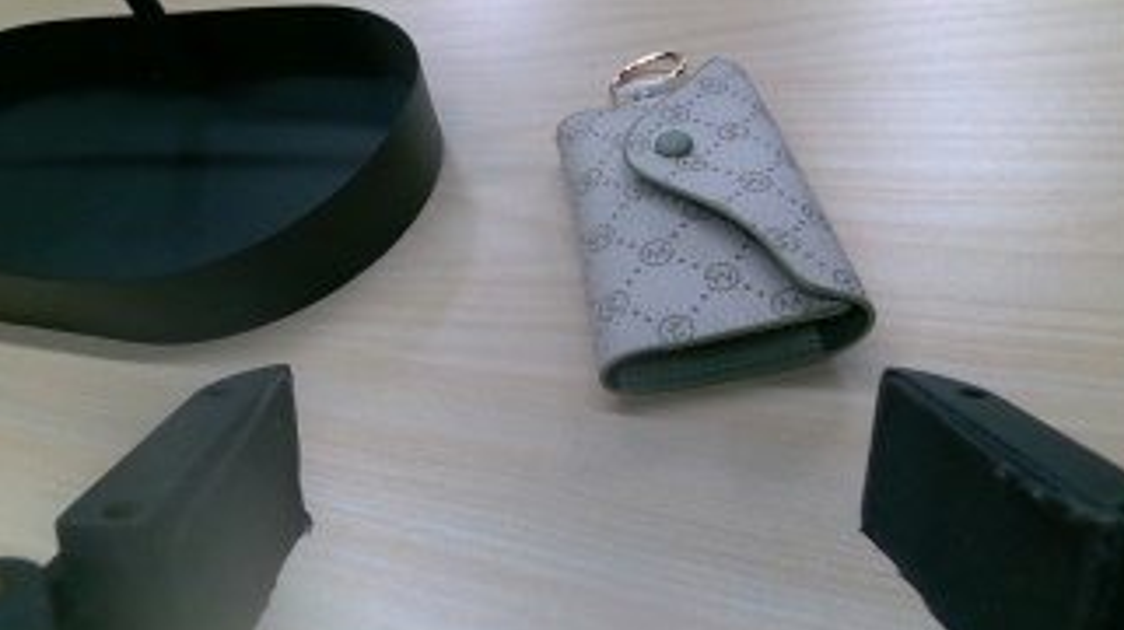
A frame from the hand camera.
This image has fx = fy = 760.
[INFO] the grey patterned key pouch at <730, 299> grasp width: 6 cm
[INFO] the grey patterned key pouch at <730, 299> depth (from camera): 18 cm
